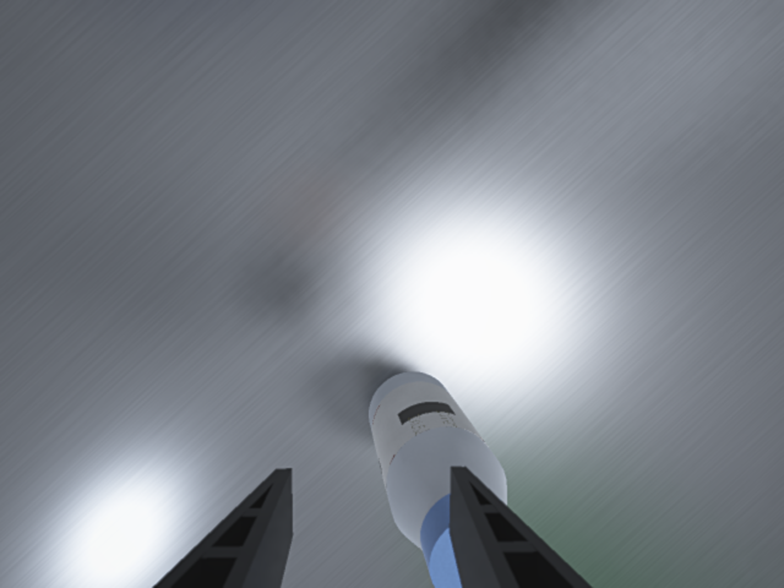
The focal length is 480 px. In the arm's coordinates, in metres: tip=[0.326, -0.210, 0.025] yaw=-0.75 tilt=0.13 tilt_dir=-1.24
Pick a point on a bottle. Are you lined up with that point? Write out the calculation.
Bottle: pixel (424, 461)
Where the gripper would land: (345, 361)
Gap right in the picture ~ 0.022 m
Gap up in the picture ~ -0.011 m
Picture right, in the arm's axes = (cos(yaw), sin(yaw)) = (cos(-0.75), sin(-0.75)) = (0.732, -0.682)
Picture up, in the arm's axes = (-sin(yaw), cos(yaw)) = (0.682, 0.732)
Move = gap right * picture right + gap up * picture up = 0.022 * (0.732, -0.682) + (-0.011) * (0.682, 0.732) = (0.009, -0.023) m
New position = tip + move = (0.326, -0.210) + (0.009, -0.023) = (0.335, -0.233) m
Distance to move = sqrt(0.009**2 + (-0.023)**2) = 0.025 m
Lined up (within 0.02 m)? 0.025 >= 0.02, so no
